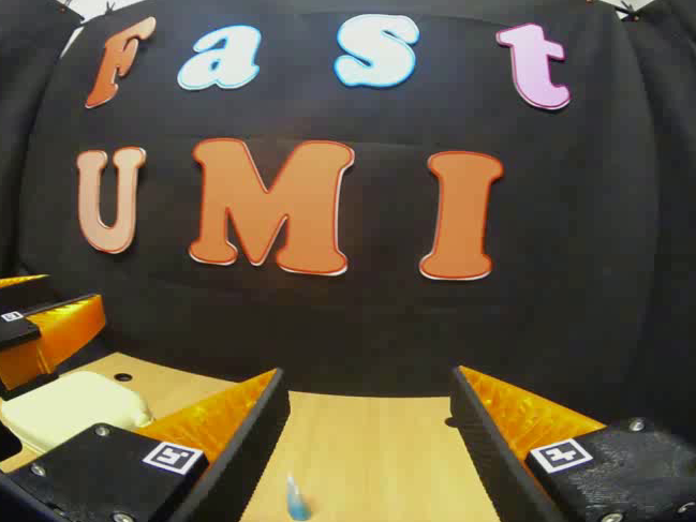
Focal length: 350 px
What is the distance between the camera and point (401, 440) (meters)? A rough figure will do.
0.65

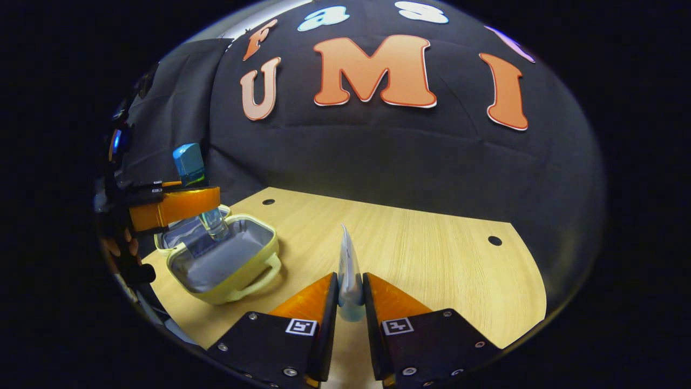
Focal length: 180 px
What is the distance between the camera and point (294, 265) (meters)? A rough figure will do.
0.37

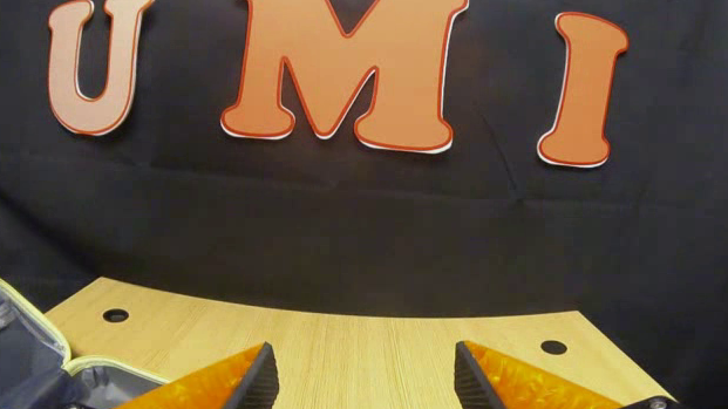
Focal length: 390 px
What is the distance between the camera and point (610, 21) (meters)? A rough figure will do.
0.48

